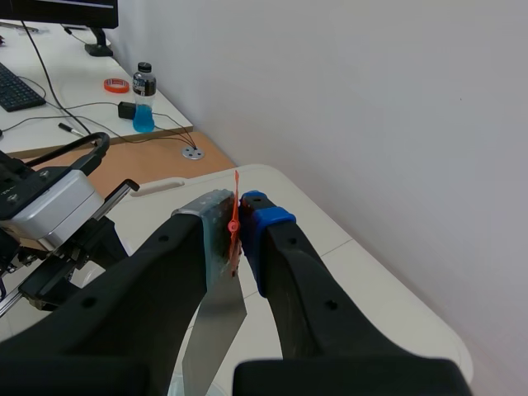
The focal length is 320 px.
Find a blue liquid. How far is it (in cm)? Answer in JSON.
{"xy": [143, 121], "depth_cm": 107.3}
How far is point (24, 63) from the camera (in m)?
1.20
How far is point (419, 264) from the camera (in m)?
0.69
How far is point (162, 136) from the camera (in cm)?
110.7
